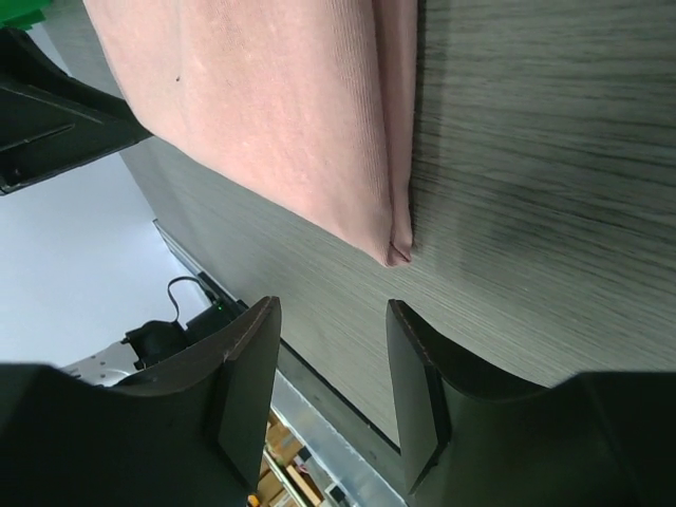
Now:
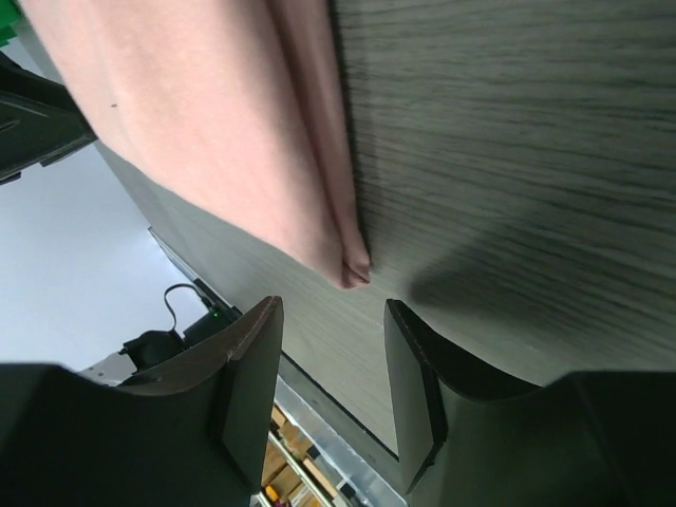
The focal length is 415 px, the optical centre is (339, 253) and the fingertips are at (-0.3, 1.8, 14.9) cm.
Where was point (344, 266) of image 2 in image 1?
[390, 244]
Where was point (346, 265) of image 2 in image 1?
[392, 243]
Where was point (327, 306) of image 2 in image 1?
[353, 293]
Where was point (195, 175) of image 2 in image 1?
[251, 151]
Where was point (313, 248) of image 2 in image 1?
[366, 222]
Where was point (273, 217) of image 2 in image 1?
[327, 191]
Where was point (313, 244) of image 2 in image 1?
[367, 218]
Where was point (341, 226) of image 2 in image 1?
[395, 202]
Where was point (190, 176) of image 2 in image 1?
[245, 152]
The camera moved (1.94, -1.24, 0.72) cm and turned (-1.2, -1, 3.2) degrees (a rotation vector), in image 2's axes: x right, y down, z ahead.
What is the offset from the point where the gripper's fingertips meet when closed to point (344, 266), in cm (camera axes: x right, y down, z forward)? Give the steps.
Same point in image 1: (390, 244)
Lens distortion: small
Corrected for the turn = (390, 244) rotated by (1.2, 1, -3.2) degrees = (397, 232)
Shift in x = 397 − 344 = 53 px
Pixels from centre = 397 − 339 = 58 px
Depth = (focal length × move right − pixels from centre × move ahead) ÷ shift = (415 × 1.94 − 58 × 0.72) ÷ 53 = (805.1 − 41.76) ÷ 53 = 763.34 ÷ 53 = 14.4 cm
Right of the camera = (x − centre x) × depth ÷ focal length = (344 − 339) × 14.4 ÷ 415 = 0.2 cm
Down from the camera = (y − centre y) × depth ÷ focal length = (266 − 253) × 14.4 ÷ 415 = 0.5 cm
From the fingertips = (right, down, depth) − fingertips = (0.2, 0.5, 14.4) − (-0.3, 1.8, 14.9) = (0.5, -1.3, -0.5) cm
Between the fingers? maybe
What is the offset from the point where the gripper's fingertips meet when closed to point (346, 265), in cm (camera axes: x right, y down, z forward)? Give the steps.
Same point in image 1: (392, 243)
Lens distortion: small
Corrected for the turn = (392, 243) rotated by (1.2, 1, -3.2) degrees = (399, 231)
Shift in x = 399 − 346 = 53 px
Pixels from centre = 399 − 339 = 60 px
Depth = (focal length × move right − pixels from centre × move ahead) ÷ shift = (415 × 1.94 − 60 × 0.72) ÷ 53 = (805.1 − 43.2) ÷ 53 = 761.9 ÷ 53 = 14.4 cm
Right of the camera = (x − centre x) × depth ÷ focal length = (346 − 339) × 14.4 ÷ 415 = 0.2 cm
Down from the camera = (y − centre y) × depth ÷ focal length = (265 − 253) × 14.4 ÷ 415 = 0.4 cm
From the fingertips = (right, down, depth) − fingertips = (0.2, 0.4, 14.4) − (-0.3, 1.8, 14.9) = (0.5, -1.4, -0.5) cm
Between the fingers? maybe
